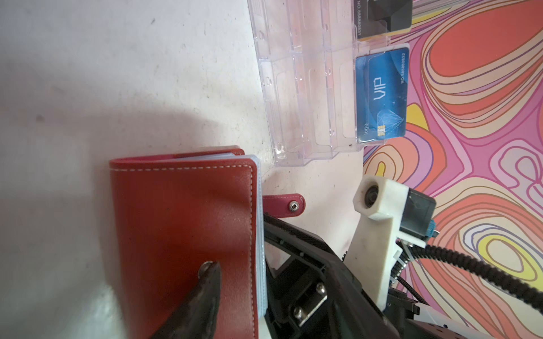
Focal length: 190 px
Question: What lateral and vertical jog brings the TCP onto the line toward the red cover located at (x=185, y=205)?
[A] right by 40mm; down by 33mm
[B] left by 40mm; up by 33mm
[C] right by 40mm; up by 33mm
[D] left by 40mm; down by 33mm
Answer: [B] left by 40mm; up by 33mm

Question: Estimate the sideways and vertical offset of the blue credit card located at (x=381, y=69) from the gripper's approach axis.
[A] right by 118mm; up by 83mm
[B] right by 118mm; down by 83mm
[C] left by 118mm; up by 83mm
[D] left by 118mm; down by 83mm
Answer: [A] right by 118mm; up by 83mm

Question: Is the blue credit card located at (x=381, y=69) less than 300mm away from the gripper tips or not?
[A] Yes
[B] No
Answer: [A] Yes

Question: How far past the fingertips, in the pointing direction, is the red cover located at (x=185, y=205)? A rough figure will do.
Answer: 11mm.

